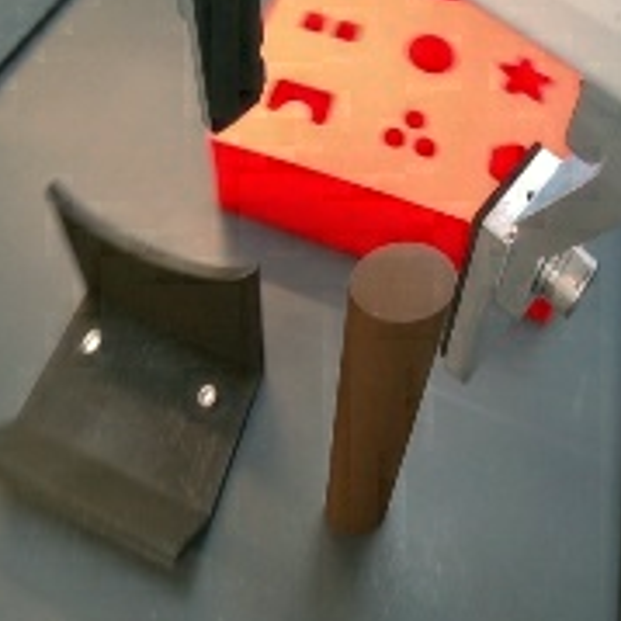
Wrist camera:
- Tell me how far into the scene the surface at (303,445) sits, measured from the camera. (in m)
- In this image, the depth of the surface at (303,445) is roughly 0.305 meters.
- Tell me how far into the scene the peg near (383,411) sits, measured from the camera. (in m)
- In this image, the depth of the peg near (383,411) is roughly 0.193 meters.
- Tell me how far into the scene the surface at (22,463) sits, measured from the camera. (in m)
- In this image, the depth of the surface at (22,463) is roughly 0.263 meters.
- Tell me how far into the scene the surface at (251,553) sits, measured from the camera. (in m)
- In this image, the depth of the surface at (251,553) is roughly 0.278 meters.
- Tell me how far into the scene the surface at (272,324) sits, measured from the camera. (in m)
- In this image, the depth of the surface at (272,324) is roughly 0.340 meters.
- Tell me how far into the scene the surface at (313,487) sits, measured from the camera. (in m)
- In this image, the depth of the surface at (313,487) is roughly 0.295 meters.
